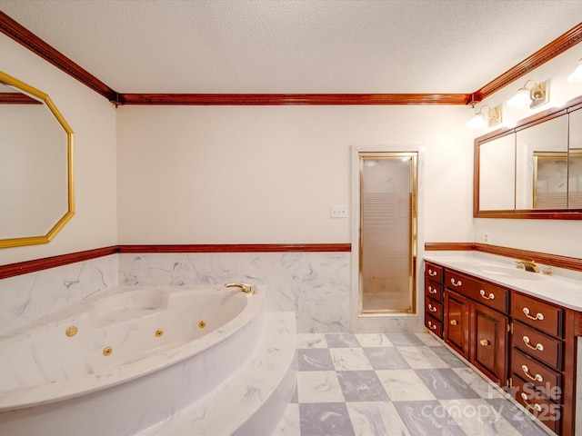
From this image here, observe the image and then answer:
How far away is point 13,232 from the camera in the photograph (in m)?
1.53

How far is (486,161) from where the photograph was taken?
93.7 inches

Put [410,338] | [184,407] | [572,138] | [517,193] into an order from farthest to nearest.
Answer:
[410,338]
[517,193]
[572,138]
[184,407]

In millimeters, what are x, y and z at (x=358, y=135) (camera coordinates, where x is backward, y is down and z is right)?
(-2531, -873, 719)

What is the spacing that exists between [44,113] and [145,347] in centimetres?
193

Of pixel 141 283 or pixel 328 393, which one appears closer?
pixel 328 393

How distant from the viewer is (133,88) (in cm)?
233

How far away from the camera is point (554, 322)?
1290 mm

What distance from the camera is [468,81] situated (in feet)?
7.34

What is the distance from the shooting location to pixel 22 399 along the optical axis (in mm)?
869

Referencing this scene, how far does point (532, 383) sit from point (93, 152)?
370 centimetres

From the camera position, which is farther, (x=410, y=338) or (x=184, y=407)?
(x=410, y=338)

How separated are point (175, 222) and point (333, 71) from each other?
210 cm

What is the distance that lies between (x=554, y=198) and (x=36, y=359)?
3.60 meters

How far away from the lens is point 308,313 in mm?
2529

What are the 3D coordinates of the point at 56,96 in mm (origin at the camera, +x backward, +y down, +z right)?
(-1845, -938, -1810)

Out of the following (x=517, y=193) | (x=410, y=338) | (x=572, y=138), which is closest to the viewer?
(x=572, y=138)

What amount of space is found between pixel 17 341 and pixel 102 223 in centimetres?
116

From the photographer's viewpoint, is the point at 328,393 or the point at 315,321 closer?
the point at 328,393

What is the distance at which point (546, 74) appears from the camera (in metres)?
1.83

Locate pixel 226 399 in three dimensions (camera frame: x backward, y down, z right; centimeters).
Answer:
(-119, 91, -32)

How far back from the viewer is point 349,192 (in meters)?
2.53

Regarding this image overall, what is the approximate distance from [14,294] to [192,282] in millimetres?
1227
